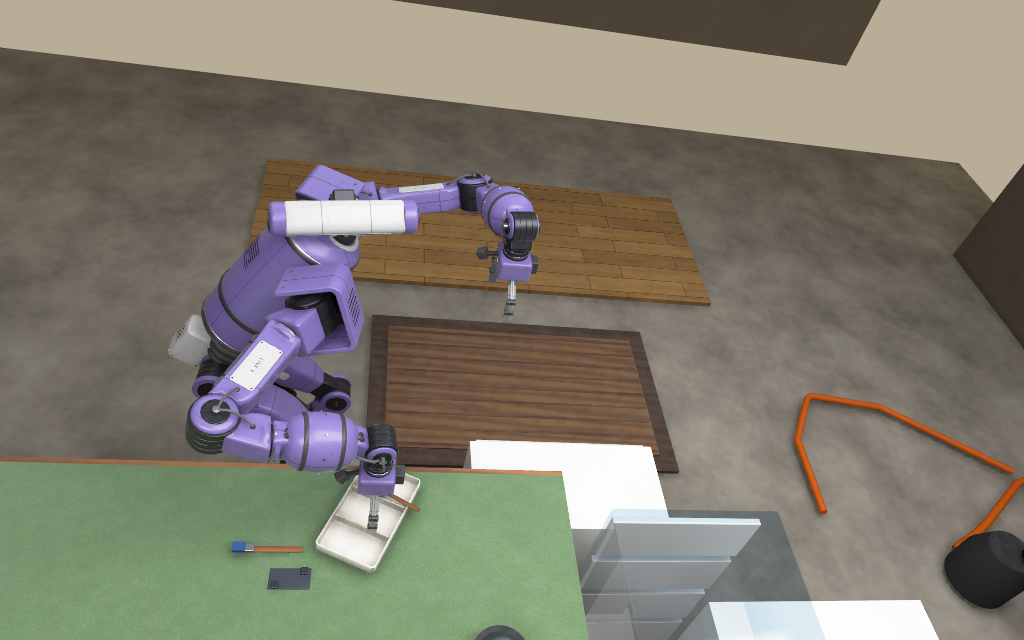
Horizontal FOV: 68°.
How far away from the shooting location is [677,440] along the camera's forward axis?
315.2 centimetres

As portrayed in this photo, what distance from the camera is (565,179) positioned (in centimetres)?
437.3

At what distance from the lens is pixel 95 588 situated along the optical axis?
1.59 m

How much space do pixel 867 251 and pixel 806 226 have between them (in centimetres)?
37.3

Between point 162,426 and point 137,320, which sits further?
point 137,320

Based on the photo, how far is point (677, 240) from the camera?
4.11 m

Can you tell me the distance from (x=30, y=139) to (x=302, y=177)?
4.367 ft

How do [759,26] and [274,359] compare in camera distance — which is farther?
[759,26]

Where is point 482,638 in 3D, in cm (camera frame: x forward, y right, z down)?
(159.1, -6.2, 67.3)

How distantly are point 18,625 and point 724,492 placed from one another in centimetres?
237.3

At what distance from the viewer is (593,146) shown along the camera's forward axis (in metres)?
4.69

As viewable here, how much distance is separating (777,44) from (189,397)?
538.5 cm

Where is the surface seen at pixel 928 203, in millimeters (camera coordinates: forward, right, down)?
(4963, 2746, -768)

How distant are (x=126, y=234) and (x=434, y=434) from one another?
1.74 m

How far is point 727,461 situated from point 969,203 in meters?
3.23

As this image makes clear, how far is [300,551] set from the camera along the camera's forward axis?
1.72 m

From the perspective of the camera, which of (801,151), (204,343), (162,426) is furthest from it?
(801,151)

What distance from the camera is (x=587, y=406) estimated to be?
10.325 ft

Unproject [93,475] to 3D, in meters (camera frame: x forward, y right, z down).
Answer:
(1.761, -0.979, 0.364)

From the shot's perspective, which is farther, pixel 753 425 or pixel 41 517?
pixel 753 425

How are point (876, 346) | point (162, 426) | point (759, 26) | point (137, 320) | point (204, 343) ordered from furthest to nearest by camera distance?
1. point (759, 26)
2. point (876, 346)
3. point (137, 320)
4. point (162, 426)
5. point (204, 343)

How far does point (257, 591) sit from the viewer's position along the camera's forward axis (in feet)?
5.39

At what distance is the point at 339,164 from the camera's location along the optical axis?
4071 millimetres
